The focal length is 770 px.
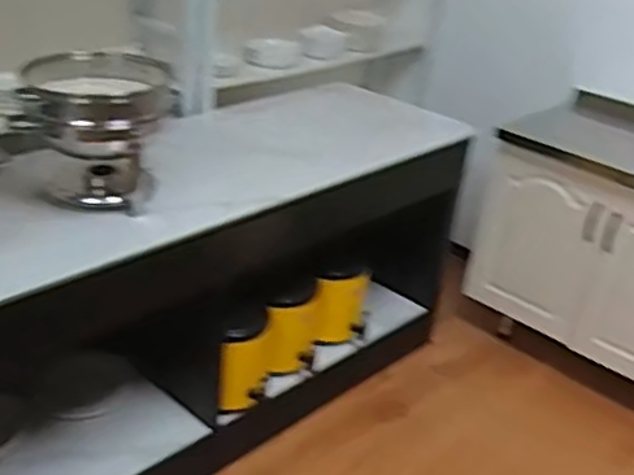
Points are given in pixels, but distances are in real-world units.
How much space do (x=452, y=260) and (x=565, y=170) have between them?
50.4cm

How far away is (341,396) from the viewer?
238.8cm

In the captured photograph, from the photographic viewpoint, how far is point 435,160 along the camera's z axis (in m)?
2.423

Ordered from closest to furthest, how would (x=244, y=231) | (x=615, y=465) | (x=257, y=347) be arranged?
(x=244, y=231) → (x=257, y=347) → (x=615, y=465)

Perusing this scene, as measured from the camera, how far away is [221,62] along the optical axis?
240.8cm

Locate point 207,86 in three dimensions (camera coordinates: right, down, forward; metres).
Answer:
(-0.342, -0.466, 2.396)

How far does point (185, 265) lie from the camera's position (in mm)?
1704

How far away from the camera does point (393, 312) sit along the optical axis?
2.443 m

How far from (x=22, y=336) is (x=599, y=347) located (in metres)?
1.809

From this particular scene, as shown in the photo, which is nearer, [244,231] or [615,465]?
[244,231]

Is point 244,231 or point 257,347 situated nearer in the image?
point 244,231

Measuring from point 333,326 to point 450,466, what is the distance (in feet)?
1.700

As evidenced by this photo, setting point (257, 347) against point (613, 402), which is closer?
point (257, 347)

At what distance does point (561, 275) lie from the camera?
250.9 centimetres

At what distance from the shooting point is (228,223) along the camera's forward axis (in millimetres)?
1708

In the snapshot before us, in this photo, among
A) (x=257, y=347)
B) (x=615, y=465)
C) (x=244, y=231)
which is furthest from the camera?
(x=615, y=465)

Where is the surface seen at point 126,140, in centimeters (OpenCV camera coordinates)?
(-39.4, -19.9, 158.6)

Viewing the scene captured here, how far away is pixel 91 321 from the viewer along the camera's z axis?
159.8 centimetres

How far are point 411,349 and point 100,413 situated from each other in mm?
1141

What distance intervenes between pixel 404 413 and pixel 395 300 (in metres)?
0.350

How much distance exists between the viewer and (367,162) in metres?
2.518

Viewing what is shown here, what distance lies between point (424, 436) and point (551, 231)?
77.2 cm

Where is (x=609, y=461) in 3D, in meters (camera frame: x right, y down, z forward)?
(0.900, 0.693, 2.421)
